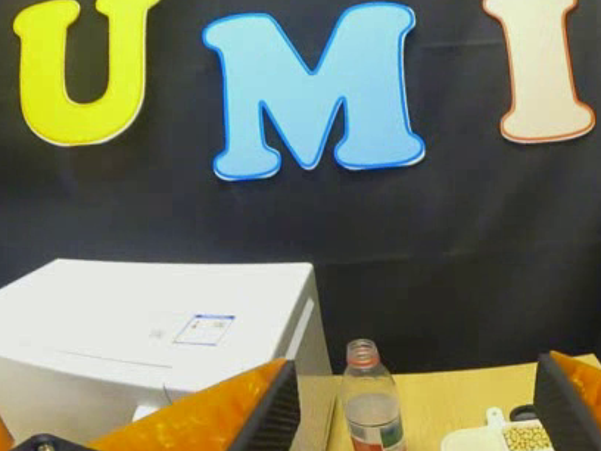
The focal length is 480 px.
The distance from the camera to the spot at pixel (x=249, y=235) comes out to 0.789 meters.
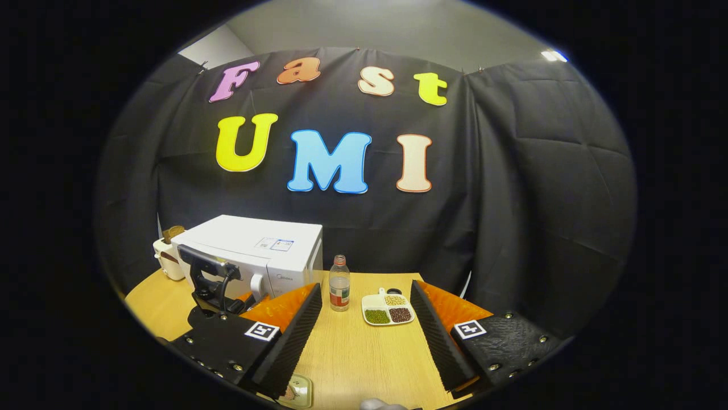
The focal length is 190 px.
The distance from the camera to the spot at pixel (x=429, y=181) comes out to 0.806 meters.
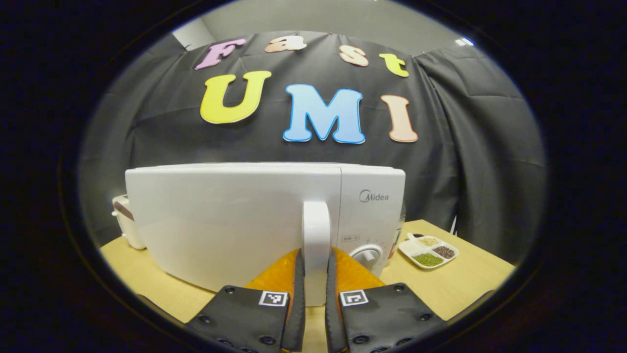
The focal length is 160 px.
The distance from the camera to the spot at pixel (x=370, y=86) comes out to 0.673 meters.
